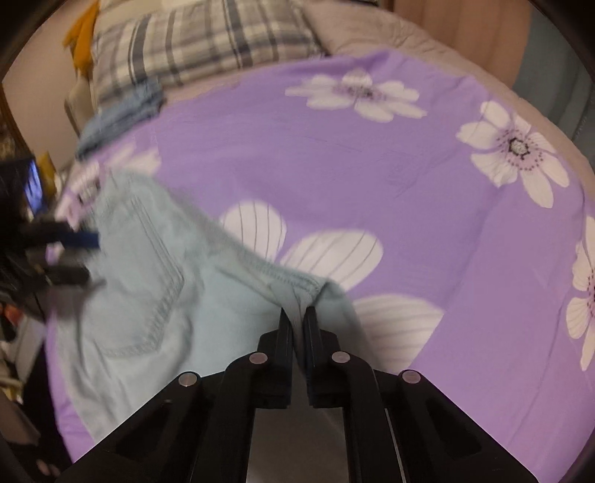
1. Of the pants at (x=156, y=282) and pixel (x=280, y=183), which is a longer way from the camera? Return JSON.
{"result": "pixel (x=280, y=183)"}
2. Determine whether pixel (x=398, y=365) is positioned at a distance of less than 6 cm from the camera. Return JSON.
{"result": false}
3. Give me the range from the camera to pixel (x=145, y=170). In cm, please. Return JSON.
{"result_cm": 23.2}
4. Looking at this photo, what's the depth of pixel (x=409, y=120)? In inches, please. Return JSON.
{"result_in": 11.6}
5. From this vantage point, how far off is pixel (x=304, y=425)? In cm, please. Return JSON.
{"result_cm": 9.6}
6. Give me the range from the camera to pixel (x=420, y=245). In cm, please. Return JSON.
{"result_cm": 17.2}
